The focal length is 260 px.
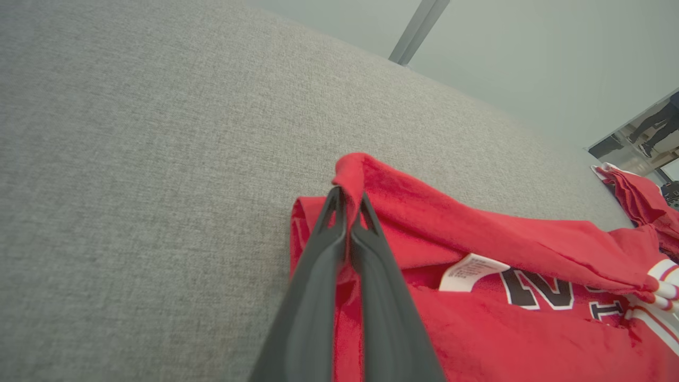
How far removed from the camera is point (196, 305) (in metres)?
0.103

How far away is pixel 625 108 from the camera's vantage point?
0.859 meters

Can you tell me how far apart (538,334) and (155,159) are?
0.780 ft

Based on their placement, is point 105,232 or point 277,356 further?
point 105,232

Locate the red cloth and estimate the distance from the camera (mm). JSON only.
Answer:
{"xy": [478, 276], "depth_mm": 150}

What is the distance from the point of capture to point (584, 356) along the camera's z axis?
0.506ft

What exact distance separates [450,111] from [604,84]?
0.875m

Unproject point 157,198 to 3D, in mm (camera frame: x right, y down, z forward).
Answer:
(-83, 8, 118)

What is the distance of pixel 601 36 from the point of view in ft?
2.098

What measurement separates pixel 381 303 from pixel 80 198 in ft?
0.424

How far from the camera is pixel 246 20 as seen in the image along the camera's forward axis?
0.767 ft

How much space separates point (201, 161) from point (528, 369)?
20.9cm

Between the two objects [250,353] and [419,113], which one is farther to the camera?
[419,113]

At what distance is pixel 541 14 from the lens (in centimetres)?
59.2

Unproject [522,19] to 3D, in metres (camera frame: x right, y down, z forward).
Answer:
(0.441, -0.387, 0.600)

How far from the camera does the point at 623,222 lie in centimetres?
33.9

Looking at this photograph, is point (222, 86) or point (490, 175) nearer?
point (222, 86)

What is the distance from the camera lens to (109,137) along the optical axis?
0.124 meters
